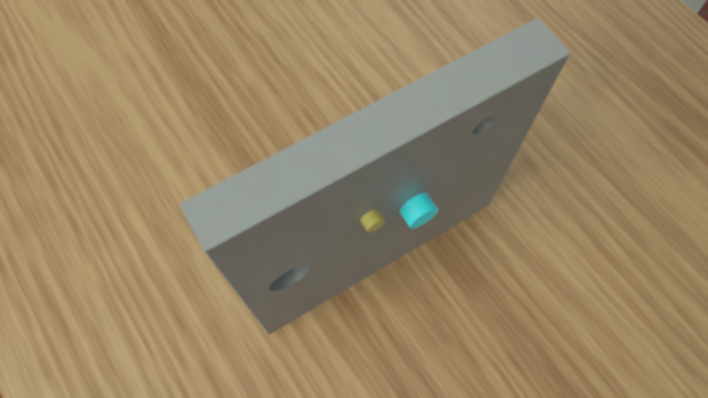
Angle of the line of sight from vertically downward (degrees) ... 24
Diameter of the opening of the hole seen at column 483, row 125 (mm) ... 13
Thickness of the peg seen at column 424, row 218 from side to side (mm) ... 19
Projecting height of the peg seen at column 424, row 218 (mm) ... 11
